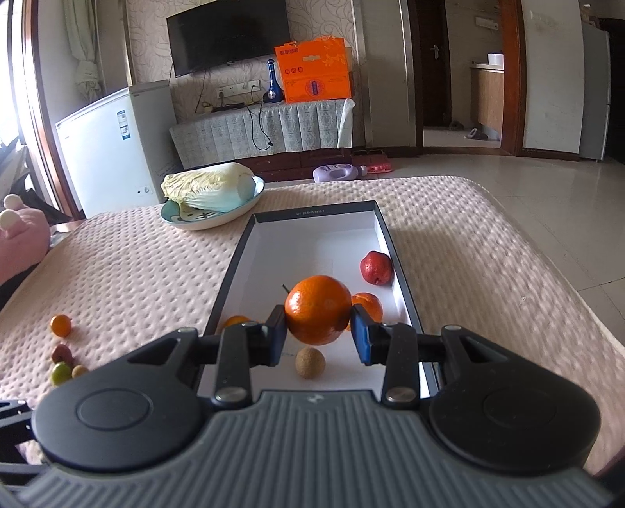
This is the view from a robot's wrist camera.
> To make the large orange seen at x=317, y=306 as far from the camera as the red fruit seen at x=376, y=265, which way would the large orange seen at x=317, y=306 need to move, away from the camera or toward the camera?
away from the camera
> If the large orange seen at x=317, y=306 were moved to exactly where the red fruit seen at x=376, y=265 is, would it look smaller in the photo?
yes
